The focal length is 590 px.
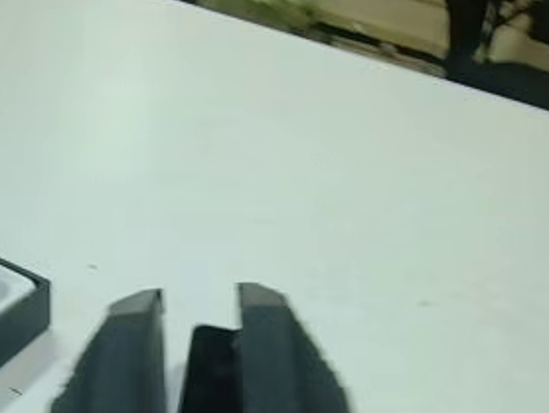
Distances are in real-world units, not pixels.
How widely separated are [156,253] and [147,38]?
0.36 m

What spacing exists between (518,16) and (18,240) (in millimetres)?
2376

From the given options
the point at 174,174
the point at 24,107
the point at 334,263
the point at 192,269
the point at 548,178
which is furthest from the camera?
the point at 548,178

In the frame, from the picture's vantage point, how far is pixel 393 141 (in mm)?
468

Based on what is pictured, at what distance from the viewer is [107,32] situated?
575 mm

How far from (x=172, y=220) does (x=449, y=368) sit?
14.7cm

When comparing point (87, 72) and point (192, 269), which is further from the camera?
point (87, 72)

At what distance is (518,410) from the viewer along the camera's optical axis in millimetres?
226

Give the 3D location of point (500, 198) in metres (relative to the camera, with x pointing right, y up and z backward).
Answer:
(0.145, 0.003, -0.410)

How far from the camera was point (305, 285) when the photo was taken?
270 mm

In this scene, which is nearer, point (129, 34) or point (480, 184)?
point (480, 184)

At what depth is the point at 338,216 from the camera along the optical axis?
34.0cm

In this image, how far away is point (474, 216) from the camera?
378mm

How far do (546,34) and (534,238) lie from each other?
84.18 inches

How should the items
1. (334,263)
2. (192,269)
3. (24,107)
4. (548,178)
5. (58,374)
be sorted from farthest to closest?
(548,178) > (24,107) > (334,263) > (192,269) > (58,374)

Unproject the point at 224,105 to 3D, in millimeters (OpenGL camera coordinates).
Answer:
(-38, 74, -459)

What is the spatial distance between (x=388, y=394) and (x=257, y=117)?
27.9cm

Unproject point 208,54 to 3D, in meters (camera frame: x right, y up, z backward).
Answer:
(-0.063, 0.138, -0.577)

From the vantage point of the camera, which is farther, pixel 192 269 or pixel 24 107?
pixel 24 107

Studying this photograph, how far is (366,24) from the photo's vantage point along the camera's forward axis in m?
2.65

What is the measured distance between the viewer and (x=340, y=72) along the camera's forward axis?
60.6 centimetres

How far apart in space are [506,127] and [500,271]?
262 mm

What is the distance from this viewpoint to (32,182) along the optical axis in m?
0.30
